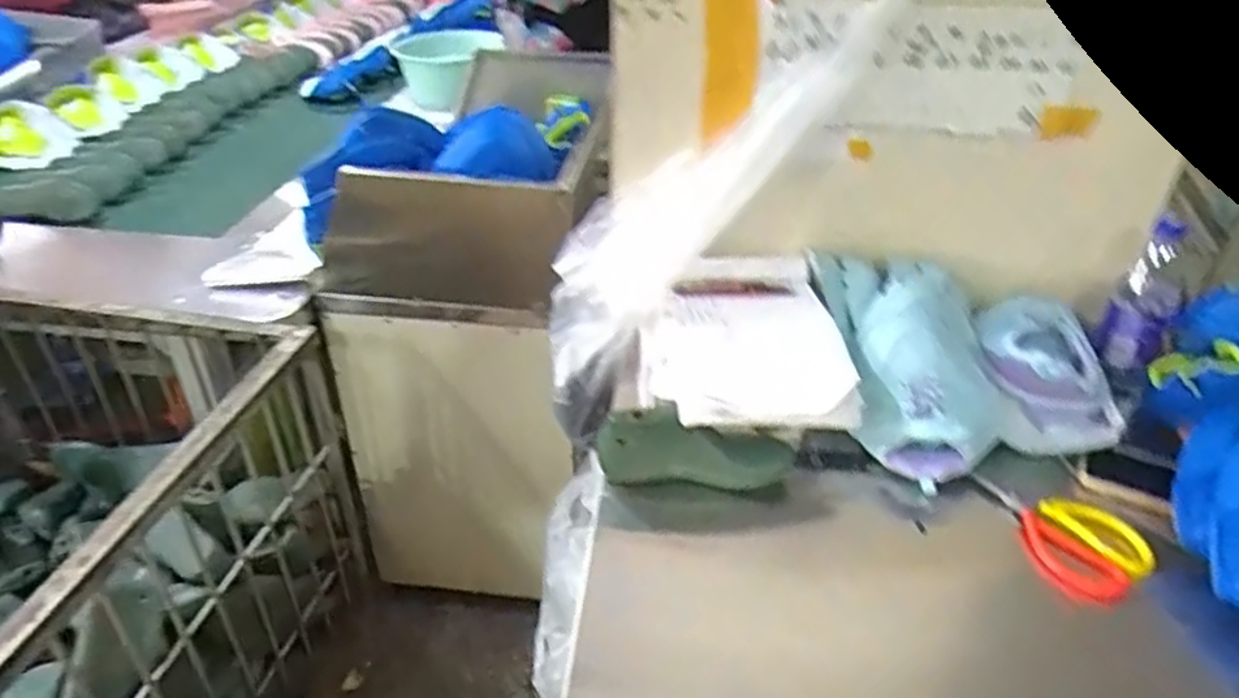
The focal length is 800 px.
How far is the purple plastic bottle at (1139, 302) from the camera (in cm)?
88.7
